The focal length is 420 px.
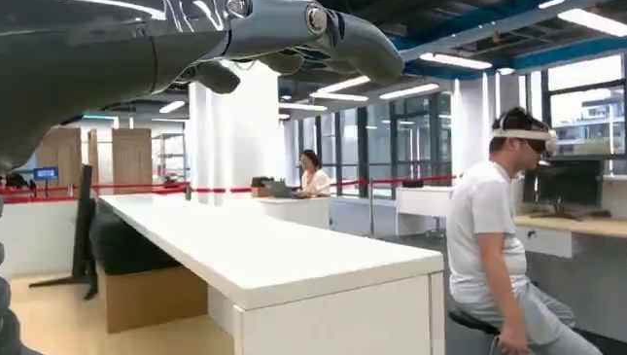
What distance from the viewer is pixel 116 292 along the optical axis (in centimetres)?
84.9

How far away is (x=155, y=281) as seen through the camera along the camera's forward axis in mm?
891

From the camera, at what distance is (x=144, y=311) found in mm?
882

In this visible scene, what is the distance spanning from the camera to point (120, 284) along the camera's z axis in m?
0.853

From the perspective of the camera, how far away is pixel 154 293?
2.926ft

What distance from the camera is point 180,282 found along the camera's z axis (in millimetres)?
921

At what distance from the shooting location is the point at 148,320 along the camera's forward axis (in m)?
0.887
